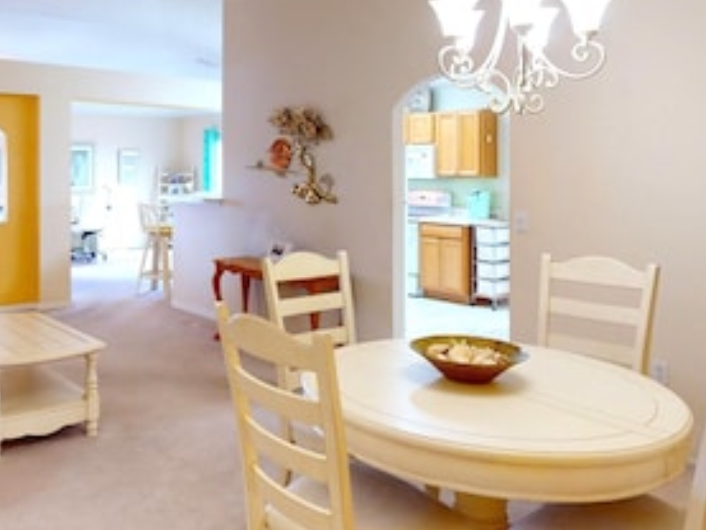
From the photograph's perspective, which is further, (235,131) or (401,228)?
(235,131)

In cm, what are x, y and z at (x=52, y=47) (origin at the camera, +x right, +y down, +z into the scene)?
(-361, -260, 778)

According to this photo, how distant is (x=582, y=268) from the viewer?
278 centimetres

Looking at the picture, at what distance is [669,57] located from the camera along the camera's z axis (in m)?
3.30

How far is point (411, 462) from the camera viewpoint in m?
1.75

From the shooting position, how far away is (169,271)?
23.9 feet

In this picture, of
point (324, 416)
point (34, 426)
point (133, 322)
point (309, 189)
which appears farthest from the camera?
point (133, 322)

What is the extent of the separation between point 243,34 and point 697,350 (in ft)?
12.4

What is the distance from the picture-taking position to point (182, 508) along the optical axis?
2.86 metres

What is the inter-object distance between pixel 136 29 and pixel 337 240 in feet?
12.6

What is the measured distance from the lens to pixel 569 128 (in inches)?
144

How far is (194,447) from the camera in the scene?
3451 millimetres

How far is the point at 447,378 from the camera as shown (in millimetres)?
2140

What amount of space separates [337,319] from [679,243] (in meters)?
2.32

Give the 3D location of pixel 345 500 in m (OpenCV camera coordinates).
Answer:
(-0.03, 0.50, 1.66)

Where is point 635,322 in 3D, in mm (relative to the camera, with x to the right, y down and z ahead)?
(926, 168, 2631)

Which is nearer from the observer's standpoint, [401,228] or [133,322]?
[401,228]

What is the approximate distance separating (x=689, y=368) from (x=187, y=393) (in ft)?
8.41

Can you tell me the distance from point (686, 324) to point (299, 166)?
8.70 feet

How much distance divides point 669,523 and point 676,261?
167 centimetres

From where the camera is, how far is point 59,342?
360 centimetres

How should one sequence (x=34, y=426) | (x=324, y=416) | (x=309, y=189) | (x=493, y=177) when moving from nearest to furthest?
(x=324, y=416), (x=34, y=426), (x=309, y=189), (x=493, y=177)

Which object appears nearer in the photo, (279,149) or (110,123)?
(279,149)
